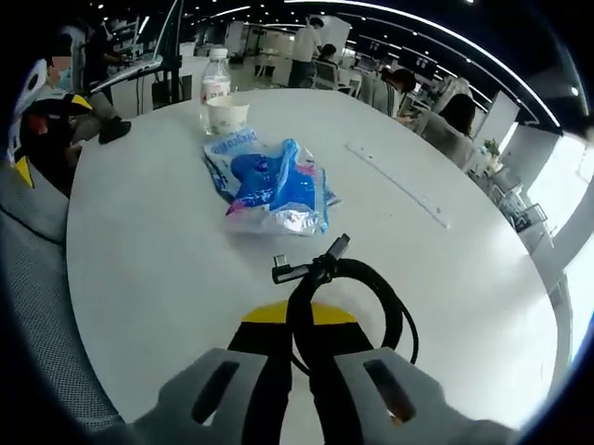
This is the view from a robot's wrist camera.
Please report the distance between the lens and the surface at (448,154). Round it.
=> About 92 cm.
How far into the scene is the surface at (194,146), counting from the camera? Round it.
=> About 30 cm.
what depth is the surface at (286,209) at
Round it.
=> About 17 cm.
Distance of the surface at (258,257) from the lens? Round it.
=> About 20 cm.
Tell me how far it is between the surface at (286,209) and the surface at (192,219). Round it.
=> About 12 cm.
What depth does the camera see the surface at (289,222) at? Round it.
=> About 18 cm.
